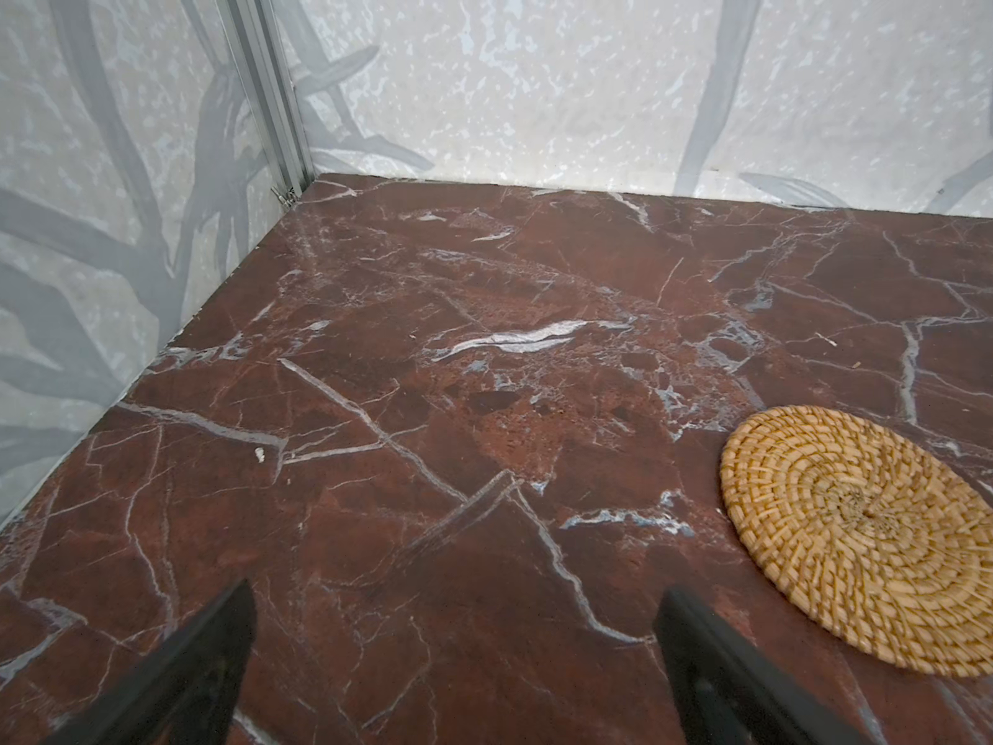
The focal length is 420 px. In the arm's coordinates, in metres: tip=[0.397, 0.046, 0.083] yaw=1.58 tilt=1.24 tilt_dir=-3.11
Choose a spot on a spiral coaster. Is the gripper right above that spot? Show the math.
Spiral coaster: pixel (868, 531)
Spot straight below the gripper: (461, 685)
Gap right in the image ≈ 0.168 m
Gap up in the image ≈ 0.045 m
Image right, in the arm's axes = (cos(yaw), sin(yaw)) = (cos(1.58), sin(1.58)) = (-0.009, 1.000)
Image up, in the arm's axes = (-sin(yaw), cos(yaw)) = (-1.000, -0.009)
Move = gap right × image right + gap up × image up = 0.168 × (-0.009, 1.000) + 0.045 × (-1.000, -0.009) = (-0.047, 0.168) m
Target = tip + move = (0.397, 0.046) + (-0.047, 0.168) = (0.350, 0.214) m
Length of the move = √((-0.047)² + 0.168²) = 0.174 m
Lined up (within 0.02 m)? 0.174 ≥ 0.02, so no
